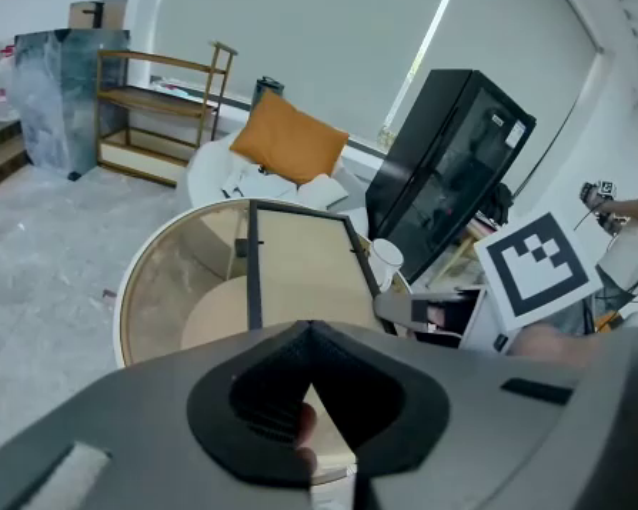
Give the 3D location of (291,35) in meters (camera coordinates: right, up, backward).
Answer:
(-0.143, 1.271, -0.854)

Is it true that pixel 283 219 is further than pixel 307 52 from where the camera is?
No

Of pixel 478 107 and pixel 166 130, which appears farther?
pixel 166 130

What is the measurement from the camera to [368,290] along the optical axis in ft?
0.839

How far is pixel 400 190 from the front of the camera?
34.24 inches

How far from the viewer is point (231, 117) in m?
1.062

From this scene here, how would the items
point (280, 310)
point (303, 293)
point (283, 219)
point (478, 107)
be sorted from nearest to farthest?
point (280, 310) → point (303, 293) → point (283, 219) → point (478, 107)

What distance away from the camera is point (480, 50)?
2.828 ft

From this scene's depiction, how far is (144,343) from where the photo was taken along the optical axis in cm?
26.7

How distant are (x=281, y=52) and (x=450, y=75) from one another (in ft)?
3.184

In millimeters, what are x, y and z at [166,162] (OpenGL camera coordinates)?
(-806, 463, -904)

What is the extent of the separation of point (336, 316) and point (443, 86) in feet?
3.229

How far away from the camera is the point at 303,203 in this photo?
1.039m

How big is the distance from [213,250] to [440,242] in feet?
3.244

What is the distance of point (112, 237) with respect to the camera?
701mm

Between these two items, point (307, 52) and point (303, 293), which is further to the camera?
point (307, 52)

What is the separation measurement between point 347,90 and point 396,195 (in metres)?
0.827

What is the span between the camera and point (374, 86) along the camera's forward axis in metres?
1.104

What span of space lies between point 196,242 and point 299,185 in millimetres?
746

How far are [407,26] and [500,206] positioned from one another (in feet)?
5.489

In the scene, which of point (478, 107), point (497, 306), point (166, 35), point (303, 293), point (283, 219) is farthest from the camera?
point (166, 35)

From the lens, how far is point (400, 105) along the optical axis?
119.2 cm

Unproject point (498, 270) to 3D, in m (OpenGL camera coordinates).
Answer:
(0.115, -0.014, -0.119)
